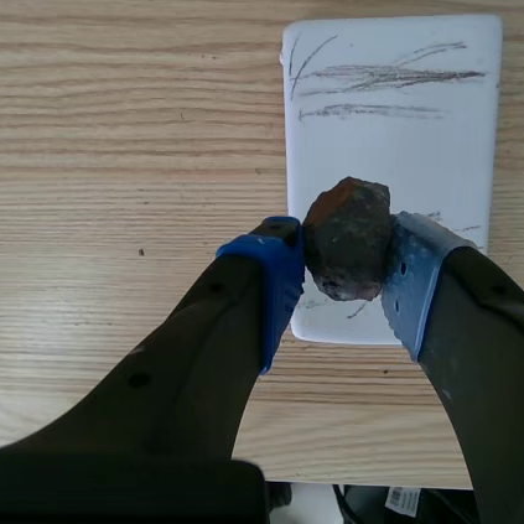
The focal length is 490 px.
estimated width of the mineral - 2.3 centimetres
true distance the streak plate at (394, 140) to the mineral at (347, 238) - 3.7 centimetres
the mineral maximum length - 3.3 centimetres
